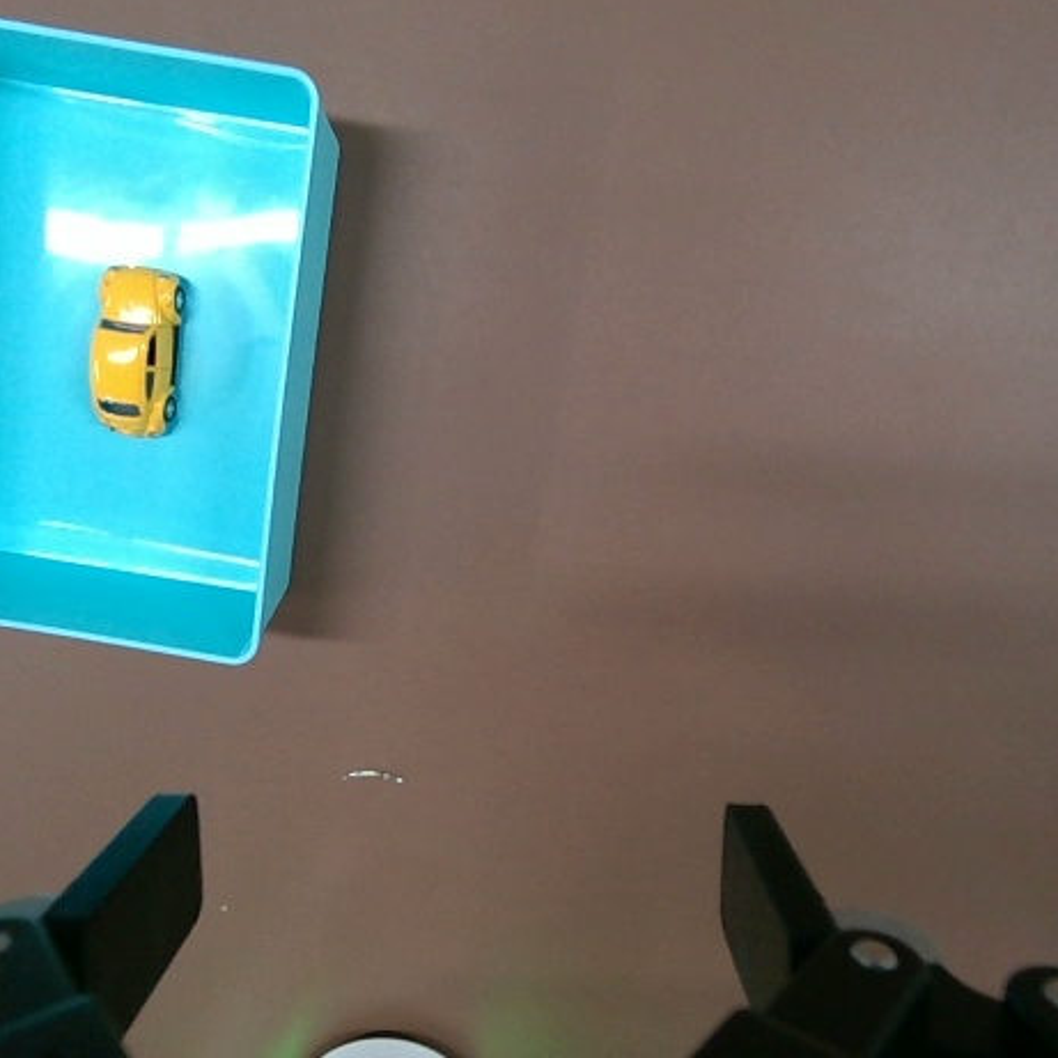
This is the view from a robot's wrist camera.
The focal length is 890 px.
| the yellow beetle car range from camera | 53.4cm |
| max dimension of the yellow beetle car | 10.4cm |
